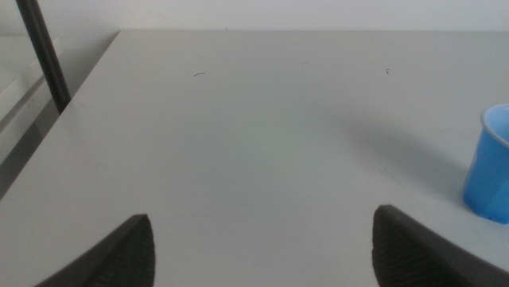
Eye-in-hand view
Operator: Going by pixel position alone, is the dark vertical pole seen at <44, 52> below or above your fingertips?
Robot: Above.
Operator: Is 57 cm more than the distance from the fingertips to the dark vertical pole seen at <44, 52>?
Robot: Yep.
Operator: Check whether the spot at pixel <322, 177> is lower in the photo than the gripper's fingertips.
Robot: Nope.
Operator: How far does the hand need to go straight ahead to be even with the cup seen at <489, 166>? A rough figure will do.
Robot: 14 cm.
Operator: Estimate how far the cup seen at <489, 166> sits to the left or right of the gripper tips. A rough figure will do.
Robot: 17 cm right.
